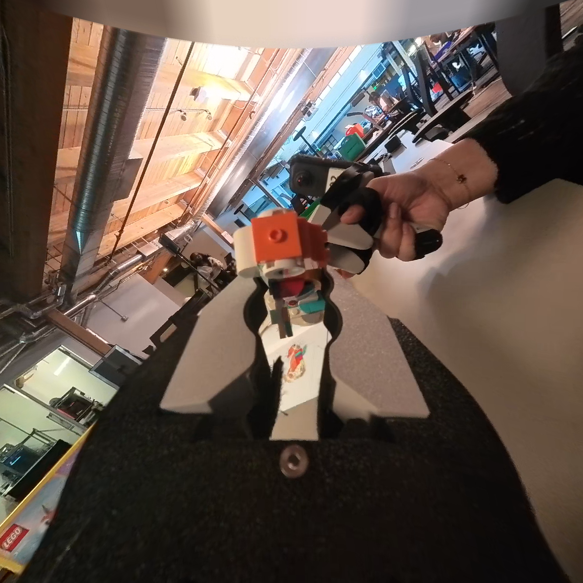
Query: What depth would a depth sensor at the camera report for the spot at x=543, y=157? I need it in feet. Return JSON.
Result: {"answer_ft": 0.7}
Query: Measure how far the spot at x=115, y=210 and the spot at x=428, y=562 are from each other. I need it in feet. Return JSON.
Result: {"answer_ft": 18.7}
Query: Work out how far the spot at x=54, y=267 is from the camera's viewpoint. I need it in feet. Return JSON.
Result: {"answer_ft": 13.5}
Query: How much farther away does the spot at x=15, y=333 sit than the spot at x=29, y=70? I need it in feet. Return JSON.
Result: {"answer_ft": 6.7}
Query: What is the Euclidean distance between the spot at x=29, y=70 and the spot at x=145, y=526? I need it in feet. Return JSON.
Result: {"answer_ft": 10.4}
